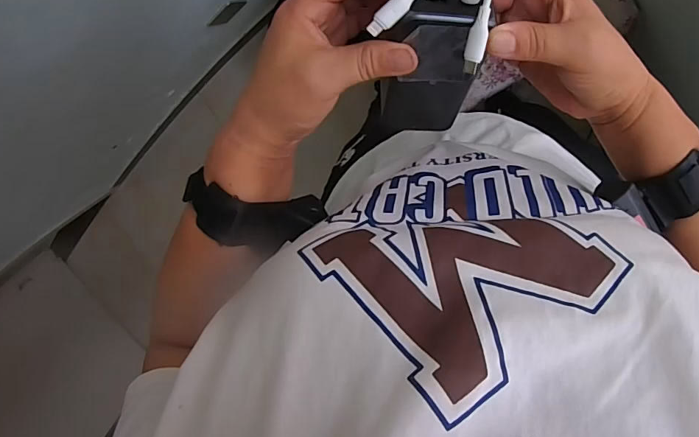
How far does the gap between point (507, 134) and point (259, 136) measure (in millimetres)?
220

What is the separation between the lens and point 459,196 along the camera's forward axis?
10.30 inches

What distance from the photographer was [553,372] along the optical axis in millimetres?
168

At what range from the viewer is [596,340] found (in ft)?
0.56

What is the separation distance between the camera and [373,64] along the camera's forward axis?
233 millimetres

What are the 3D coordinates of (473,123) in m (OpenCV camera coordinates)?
(0.113, -0.089, 0.403)

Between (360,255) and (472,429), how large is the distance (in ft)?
0.33

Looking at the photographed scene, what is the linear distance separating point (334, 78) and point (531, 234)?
13.2 cm

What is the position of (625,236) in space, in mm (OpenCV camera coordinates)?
(139, 8, 199)

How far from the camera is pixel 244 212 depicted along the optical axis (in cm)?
29.4

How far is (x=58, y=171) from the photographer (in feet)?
3.44

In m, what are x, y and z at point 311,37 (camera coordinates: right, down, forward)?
(-0.024, -0.102, 0.241)

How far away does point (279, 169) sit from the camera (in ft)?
1.00

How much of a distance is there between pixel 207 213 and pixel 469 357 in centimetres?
19.8

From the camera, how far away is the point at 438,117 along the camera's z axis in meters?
0.32

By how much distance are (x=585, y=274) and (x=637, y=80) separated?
5.09 inches

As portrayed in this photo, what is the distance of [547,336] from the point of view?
0.17 m
